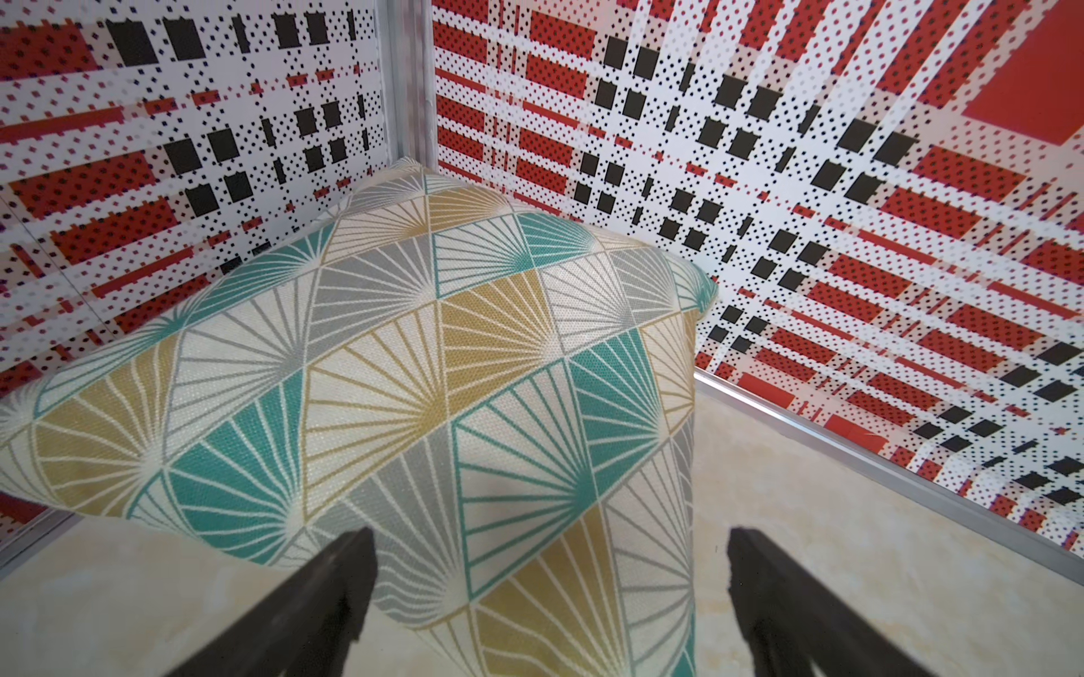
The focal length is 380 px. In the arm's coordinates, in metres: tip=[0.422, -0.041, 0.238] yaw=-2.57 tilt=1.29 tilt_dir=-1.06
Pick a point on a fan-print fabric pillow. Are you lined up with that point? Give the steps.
Fan-print fabric pillow: pixel (431, 377)
Going straight down, the gripper lands at: (496, 640)
Offset right in the image: about -0.050 m
Offset up in the image: about 0.095 m
Image right, in the arm's axes = (cos(yaw), sin(yaw)) = (cos(-2.57), sin(-2.57)) = (-0.841, -0.541)
Image up, in the arm's axes = (-sin(yaw), cos(yaw)) = (0.541, -0.841)
Move = offset right * image right + offset up * image up = -0.050 * (-0.841, -0.541) + 0.095 * (0.541, -0.841) = (0.093, -0.053) m
Goal = tip + move = (0.422, -0.041) + (0.093, -0.053) = (0.515, -0.094) m
Distance to move = sqrt(0.093^2 + (-0.053)^2) = 0.107 m
Lined up (within 0.02 m)? 0.107 >= 0.02, so no
